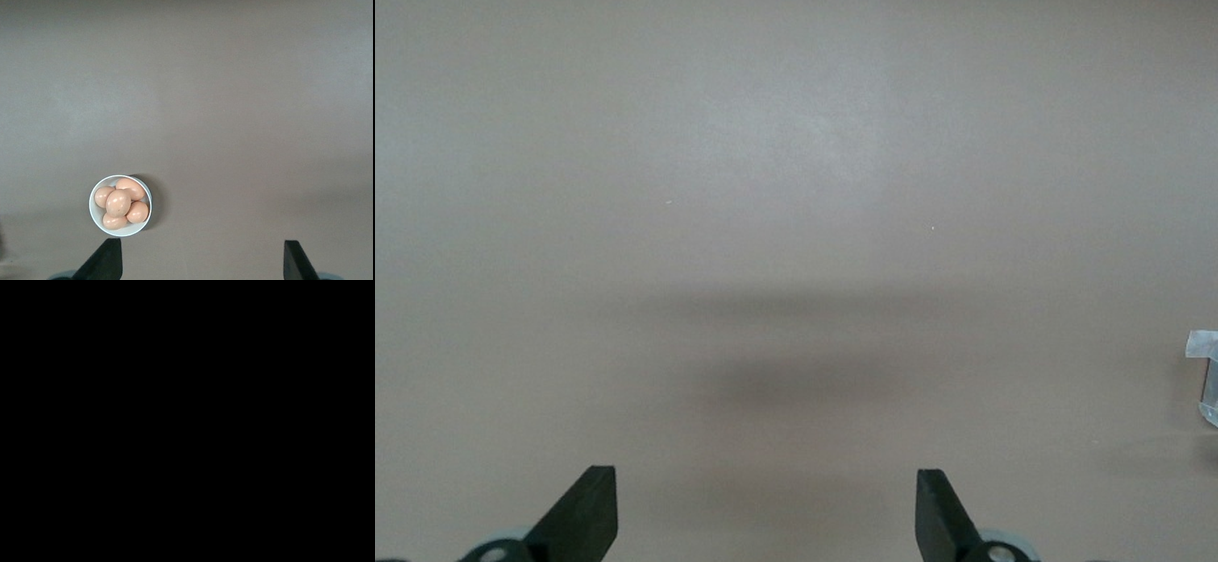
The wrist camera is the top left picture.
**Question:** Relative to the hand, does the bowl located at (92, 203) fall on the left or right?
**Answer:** left

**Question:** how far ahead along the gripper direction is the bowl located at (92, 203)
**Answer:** 356 millimetres

